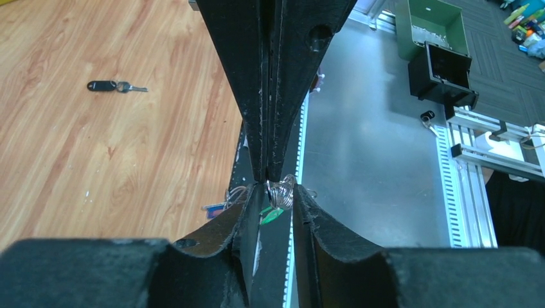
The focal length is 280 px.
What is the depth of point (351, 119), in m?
0.63
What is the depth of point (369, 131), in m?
0.63
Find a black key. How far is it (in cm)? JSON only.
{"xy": [99, 86], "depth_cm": 49.2}
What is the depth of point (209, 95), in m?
0.55
